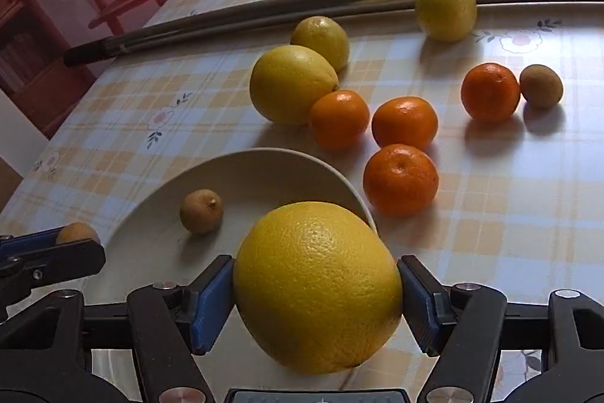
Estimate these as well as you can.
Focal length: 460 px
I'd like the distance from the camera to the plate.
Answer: approximately 28.8 centimetres
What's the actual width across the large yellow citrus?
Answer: approximately 4.5 centimetres
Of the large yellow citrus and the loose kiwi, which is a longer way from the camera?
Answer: the loose kiwi
